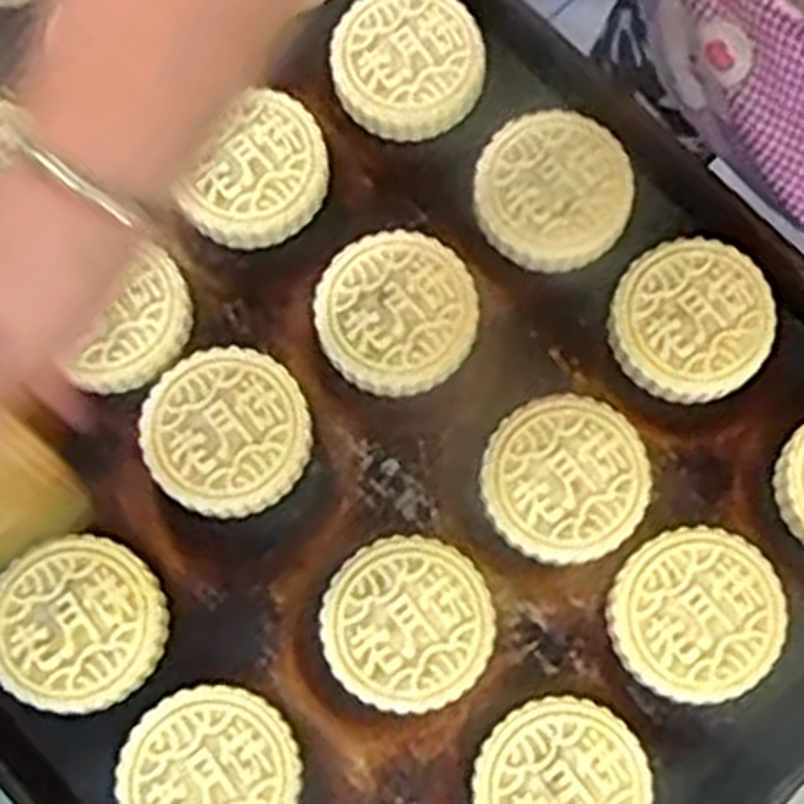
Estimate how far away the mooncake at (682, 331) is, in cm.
52.7
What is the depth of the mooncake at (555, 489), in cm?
51.2
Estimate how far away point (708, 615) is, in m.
0.48
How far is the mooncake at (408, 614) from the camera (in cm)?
49.7
